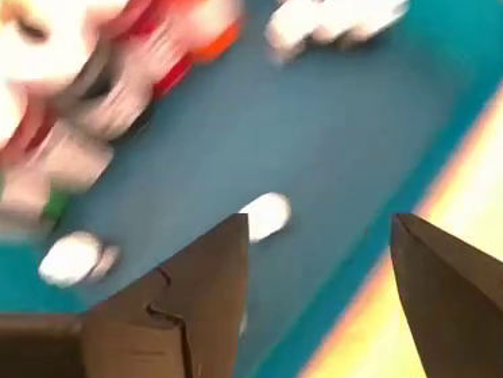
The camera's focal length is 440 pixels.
> How far ahead along the tool axis is the small bottle at (6, 132) from the TCP?
The forward offset of the small bottle at (6, 132) from the gripper's fingertips along the tool axis is 5.3 centimetres.
> Q: lateral offset of the white cap at (339, 11) from the end effector's fingertips.
Relative to the jaws, the side-to-side position of the white cap at (339, 11) is 2.0 centimetres right.
> Do we move right or left to line up with the small bottle at (6, 132)?
Aligning the TCP with the small bottle at (6, 132) requires a shift to the left.
> In this picture, the teal tray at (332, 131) is left of the gripper or right?
Measured against the claw, the teal tray lies right.
> how much further forward from the fingertips to the white cap at (339, 11)
The forward offset of the white cap at (339, 11) from the gripper's fingertips along the tool axis is 15.4 centimetres.
